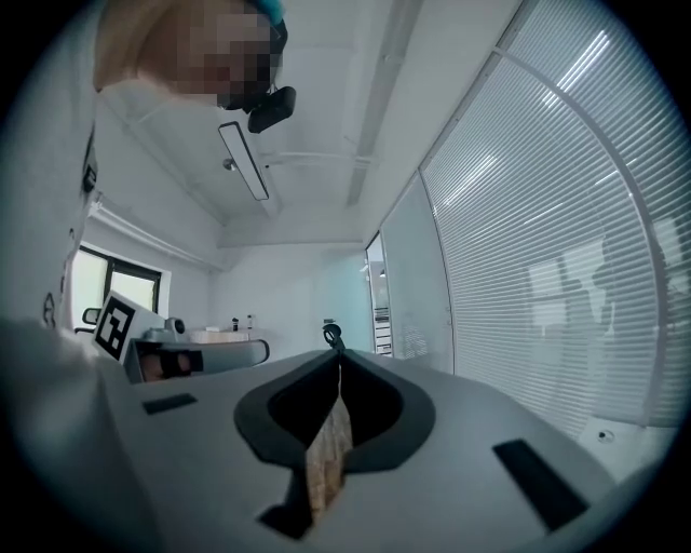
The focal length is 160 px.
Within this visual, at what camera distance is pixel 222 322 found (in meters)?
2.660

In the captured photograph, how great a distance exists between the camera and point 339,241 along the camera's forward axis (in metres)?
3.324

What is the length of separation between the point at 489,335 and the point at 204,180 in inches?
160.50

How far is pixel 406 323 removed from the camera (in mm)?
1662

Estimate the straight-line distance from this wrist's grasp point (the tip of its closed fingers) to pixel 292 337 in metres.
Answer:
3.057

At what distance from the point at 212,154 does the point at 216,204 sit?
49.75 inches

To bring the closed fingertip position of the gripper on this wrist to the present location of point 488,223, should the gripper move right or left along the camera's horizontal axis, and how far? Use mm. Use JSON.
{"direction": "right", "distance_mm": 772}

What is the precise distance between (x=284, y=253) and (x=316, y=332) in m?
1.662

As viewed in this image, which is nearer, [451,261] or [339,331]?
[451,261]

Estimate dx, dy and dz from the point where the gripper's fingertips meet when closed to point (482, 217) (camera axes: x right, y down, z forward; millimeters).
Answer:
(767, -354, 623)

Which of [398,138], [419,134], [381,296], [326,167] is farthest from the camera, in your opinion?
[381,296]

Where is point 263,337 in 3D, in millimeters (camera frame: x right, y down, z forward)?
(-1518, 1223, 2703)

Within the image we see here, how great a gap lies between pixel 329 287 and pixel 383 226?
1516mm

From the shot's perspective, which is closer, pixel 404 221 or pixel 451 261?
pixel 451 261

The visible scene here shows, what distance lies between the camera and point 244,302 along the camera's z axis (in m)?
2.811

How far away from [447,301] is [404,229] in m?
0.909

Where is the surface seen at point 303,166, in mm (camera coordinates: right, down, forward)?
(-710, -1763, 2424)

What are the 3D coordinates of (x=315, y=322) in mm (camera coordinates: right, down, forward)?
(-554, 932, 2871)

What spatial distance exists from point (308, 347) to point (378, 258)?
218.5cm

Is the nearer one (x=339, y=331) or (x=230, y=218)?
(x=339, y=331)

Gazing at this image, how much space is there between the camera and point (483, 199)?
70.2 centimetres

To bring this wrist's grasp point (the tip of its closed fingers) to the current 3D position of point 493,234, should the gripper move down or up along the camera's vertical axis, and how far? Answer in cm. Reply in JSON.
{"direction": "up", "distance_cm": 24.4}

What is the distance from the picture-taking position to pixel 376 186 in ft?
7.545

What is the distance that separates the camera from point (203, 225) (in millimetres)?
2531

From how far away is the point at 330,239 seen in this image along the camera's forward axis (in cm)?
331.7

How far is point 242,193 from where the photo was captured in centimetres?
266.1

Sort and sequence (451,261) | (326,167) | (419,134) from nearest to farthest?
(451,261) → (419,134) → (326,167)
